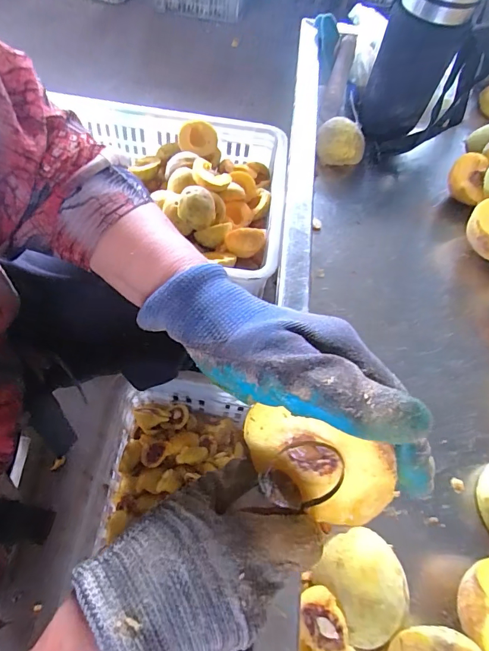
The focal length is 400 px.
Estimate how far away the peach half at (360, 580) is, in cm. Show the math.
Edges: (331, 537), (392, 637)
Physical size: about 7.8 cm
Apparent size = sqrt((392 - 331)^2 + (637 - 537)^2) = 117 px
Depth = focal length * physical size / apparent size = 400 * 7.8 / 117 = 26.7 cm
